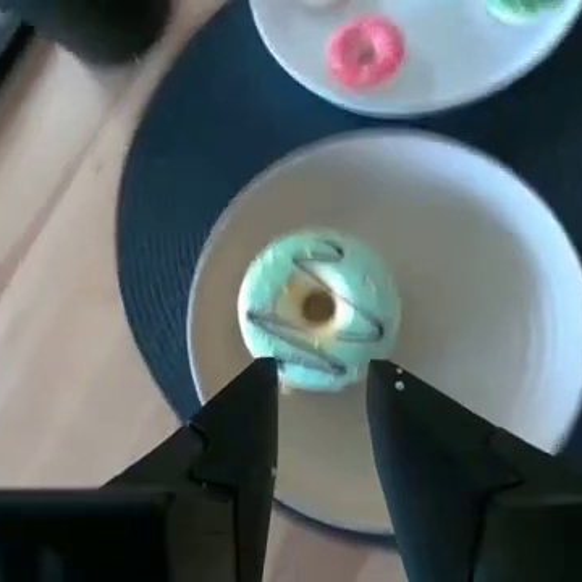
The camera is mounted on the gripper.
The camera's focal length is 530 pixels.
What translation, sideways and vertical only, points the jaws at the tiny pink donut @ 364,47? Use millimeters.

36 millimetres right, 87 millimetres up

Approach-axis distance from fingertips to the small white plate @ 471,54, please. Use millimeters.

236 millimetres

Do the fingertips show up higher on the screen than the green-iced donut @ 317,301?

no

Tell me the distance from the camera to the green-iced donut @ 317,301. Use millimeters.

263 millimetres

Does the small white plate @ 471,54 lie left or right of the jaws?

right

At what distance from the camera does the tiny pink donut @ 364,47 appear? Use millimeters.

300 millimetres

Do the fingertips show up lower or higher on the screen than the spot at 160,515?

higher

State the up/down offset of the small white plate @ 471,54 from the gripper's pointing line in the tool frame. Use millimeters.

84 millimetres up

